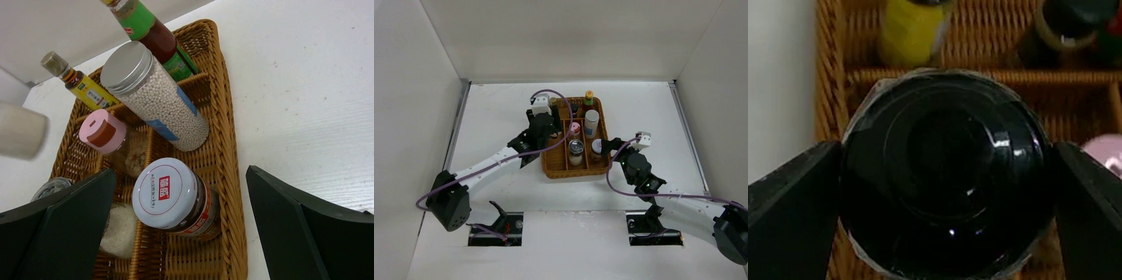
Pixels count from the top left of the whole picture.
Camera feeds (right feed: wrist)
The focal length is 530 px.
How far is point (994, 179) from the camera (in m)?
0.126
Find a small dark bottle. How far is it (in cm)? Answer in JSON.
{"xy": [1071, 14], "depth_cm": 30.0}
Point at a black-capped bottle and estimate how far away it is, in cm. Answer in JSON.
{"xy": [943, 176], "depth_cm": 12.6}
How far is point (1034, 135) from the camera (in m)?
0.135
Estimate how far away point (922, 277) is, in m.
0.128
